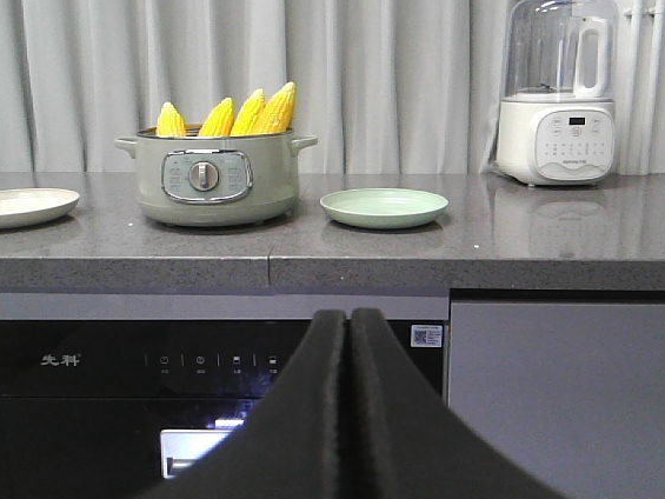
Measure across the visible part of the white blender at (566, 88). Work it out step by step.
Actual span ≈ 22.2 cm
Opposite edges: (503, 87), (611, 90)
Span in the image = √((611 − 503)² + (90 − 87)²) = 108 px
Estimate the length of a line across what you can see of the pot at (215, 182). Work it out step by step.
Actual span ≈ 12.3 cm
Opposite edges: (215, 138), (215, 225)
Span in the image = 225 − 138 = 87 px
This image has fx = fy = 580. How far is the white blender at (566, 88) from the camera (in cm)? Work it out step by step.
Depth = focal length × actual span / span in the image = 580 × 22.2 / 108 = 119.2 cm
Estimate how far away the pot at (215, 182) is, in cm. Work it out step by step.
Depth = focal length × actual span / span in the image = 580 × 12.3 / 87 = 82.0 cm
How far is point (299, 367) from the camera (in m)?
0.091
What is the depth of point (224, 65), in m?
1.310
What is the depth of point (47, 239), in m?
0.809
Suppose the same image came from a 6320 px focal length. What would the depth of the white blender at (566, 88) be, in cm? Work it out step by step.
Depth = focal length × actual span / span in the image = 6320 × 22.2 / 108 = 1299.1 cm
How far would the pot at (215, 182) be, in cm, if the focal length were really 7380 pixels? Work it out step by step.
Depth = focal length × actual span / span in the image = 7380 × 12.3 / 87 = 1043.4 cm
